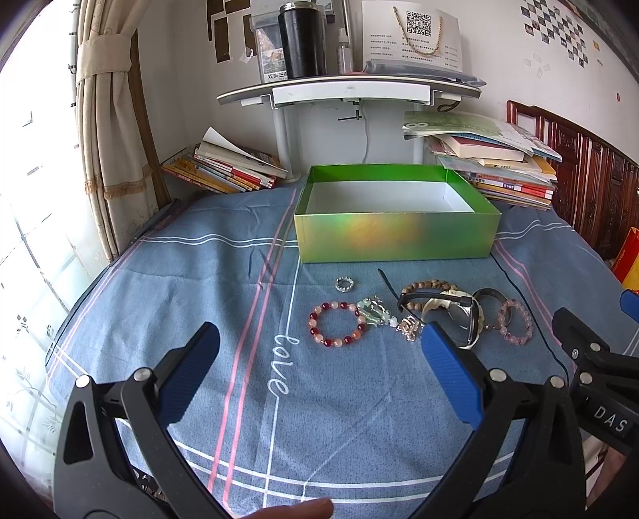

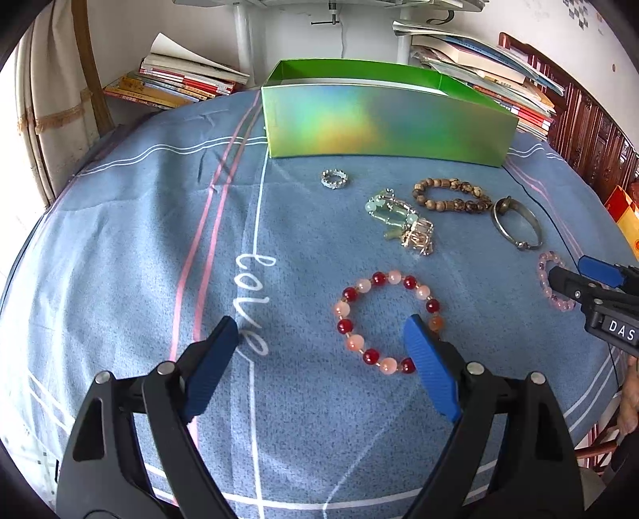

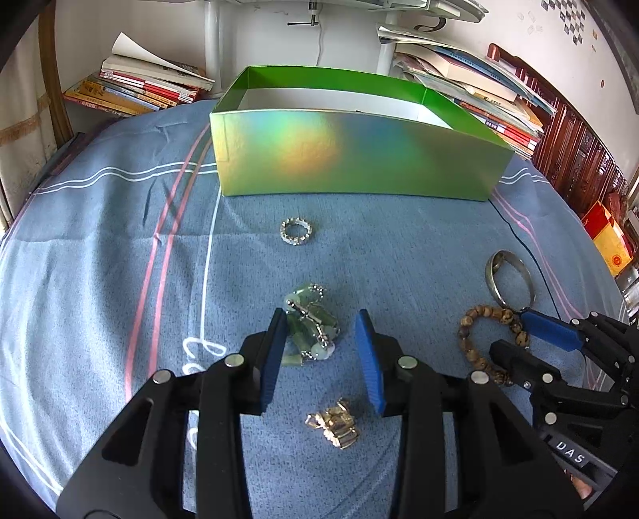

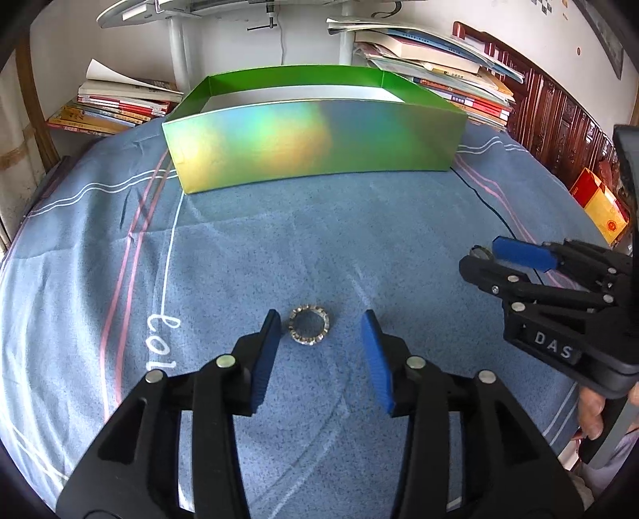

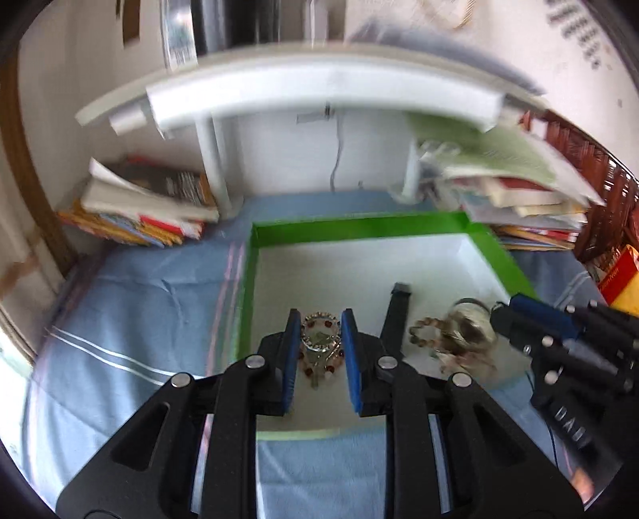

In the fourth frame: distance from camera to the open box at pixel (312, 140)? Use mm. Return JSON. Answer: {"value_mm": 184}
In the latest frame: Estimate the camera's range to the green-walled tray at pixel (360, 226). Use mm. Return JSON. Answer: {"value_mm": 265}
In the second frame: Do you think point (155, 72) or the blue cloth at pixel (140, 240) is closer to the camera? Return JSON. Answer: {"value": "blue cloth at pixel (140, 240)"}
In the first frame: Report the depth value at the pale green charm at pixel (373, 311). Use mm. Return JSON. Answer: {"value_mm": 247}
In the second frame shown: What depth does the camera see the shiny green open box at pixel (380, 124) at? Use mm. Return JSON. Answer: {"value_mm": 197}
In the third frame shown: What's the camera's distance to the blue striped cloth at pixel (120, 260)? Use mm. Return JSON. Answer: {"value_mm": 138}
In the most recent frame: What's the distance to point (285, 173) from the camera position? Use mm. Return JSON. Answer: {"value_mm": 456}
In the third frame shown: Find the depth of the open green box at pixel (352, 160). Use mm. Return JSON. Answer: {"value_mm": 175}
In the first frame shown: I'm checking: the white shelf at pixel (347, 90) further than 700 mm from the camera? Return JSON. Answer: {"value": false}
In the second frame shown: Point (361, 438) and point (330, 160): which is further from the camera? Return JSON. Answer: {"value": "point (330, 160)"}
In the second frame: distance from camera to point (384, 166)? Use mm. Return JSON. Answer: {"value_mm": 214}
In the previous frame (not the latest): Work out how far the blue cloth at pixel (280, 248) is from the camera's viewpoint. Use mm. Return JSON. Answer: {"value_mm": 163}
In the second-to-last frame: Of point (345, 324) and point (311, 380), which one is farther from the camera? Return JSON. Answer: {"value": "point (345, 324)"}
